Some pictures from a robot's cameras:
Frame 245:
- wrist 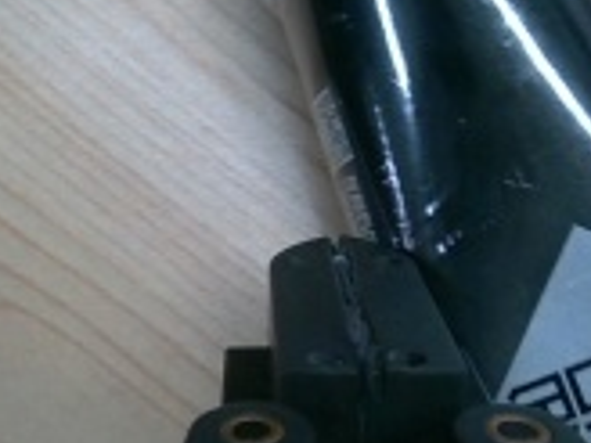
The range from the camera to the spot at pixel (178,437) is 0.12m.
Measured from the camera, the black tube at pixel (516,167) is 0.10m away.
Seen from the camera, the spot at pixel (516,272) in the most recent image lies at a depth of 0.09m.
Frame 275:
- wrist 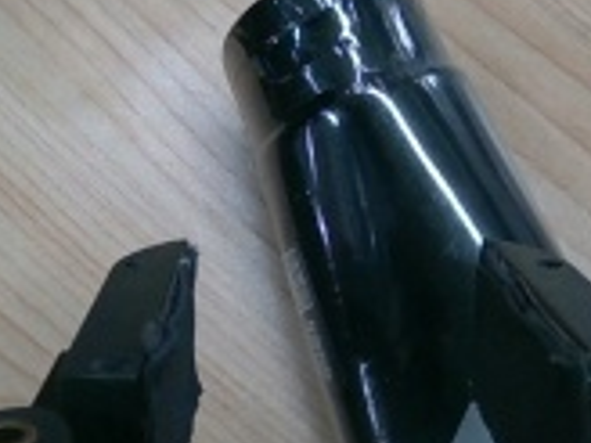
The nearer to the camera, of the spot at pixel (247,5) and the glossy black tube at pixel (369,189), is the glossy black tube at pixel (369,189).
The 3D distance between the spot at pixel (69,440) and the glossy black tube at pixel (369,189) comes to 0.06m.
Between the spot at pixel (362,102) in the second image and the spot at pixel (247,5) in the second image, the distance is 0.06m.
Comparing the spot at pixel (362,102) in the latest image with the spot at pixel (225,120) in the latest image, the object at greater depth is the spot at pixel (225,120) in the latest image.
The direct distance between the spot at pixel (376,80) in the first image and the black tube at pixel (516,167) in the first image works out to 0.02m.
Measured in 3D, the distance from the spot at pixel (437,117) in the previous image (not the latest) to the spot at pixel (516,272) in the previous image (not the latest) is 0.02m.
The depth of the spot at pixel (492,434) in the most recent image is 0.09m.
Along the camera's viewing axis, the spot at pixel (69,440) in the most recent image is 0.07m out.
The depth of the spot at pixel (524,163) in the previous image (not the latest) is 0.10m.
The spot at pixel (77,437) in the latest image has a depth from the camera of 0.07m.
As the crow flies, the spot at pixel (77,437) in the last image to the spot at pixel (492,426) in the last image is 0.05m.
